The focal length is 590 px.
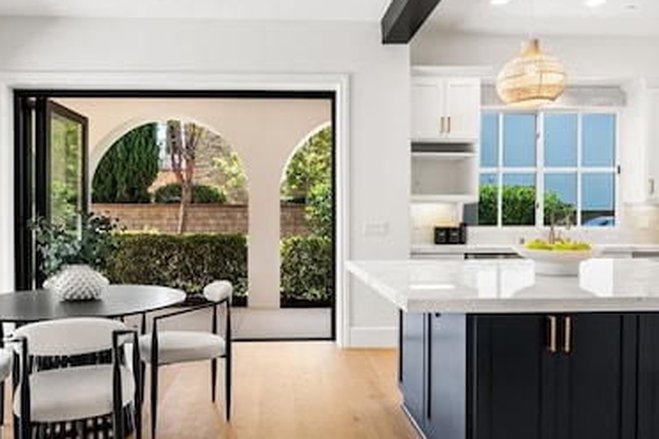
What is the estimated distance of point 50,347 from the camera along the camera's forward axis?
213 centimetres

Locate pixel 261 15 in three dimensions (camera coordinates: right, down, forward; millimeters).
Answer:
(-548, -1619, 4645)

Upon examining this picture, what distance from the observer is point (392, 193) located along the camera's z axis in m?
4.95

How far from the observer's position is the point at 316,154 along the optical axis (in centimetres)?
884

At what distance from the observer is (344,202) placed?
16.1 ft

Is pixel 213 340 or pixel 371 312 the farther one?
pixel 371 312

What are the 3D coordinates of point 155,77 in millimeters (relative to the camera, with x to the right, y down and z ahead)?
(-1421, -1155, 4699)

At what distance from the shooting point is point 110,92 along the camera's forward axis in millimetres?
4879

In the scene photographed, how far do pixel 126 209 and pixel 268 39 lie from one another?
491cm

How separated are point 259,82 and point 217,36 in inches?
19.8

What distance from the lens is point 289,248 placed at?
25.7ft

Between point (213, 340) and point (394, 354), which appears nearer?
point (213, 340)

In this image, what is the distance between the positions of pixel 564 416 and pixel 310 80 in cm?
335

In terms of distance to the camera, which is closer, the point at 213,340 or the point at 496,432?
the point at 496,432

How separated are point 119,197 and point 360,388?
664 cm

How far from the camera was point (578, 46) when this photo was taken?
5.57 meters

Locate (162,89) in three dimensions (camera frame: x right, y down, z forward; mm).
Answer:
(-1409, -1089, 4856)

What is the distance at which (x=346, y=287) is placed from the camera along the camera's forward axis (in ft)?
16.2

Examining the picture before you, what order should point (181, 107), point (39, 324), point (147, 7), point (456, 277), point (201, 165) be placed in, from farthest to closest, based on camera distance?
1. point (201, 165)
2. point (181, 107)
3. point (147, 7)
4. point (456, 277)
5. point (39, 324)

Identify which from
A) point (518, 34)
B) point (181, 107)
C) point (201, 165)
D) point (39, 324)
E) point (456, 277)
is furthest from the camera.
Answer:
point (201, 165)

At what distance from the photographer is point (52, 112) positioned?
196 inches

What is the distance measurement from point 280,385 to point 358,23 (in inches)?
116

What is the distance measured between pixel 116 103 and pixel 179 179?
2.37m
